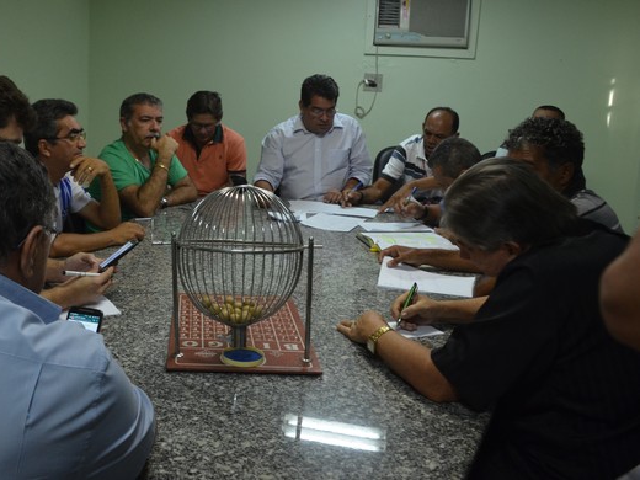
### Between the white paper on table @ (410,239) and the bingo number board @ (257,336), what's the distance? A rough figure will do.
1.1 m

### How far off is the spot at pixel (415,368) from the man in light blue shirt @ (315,149)? A rough figure will do.
2.5 m

### The white paper on table @ (410,239) is how far from the camera? A rough figure will do.
3.1 m

### Distance of the bingo number board from the lens? A rough figure will do.
2.2 m

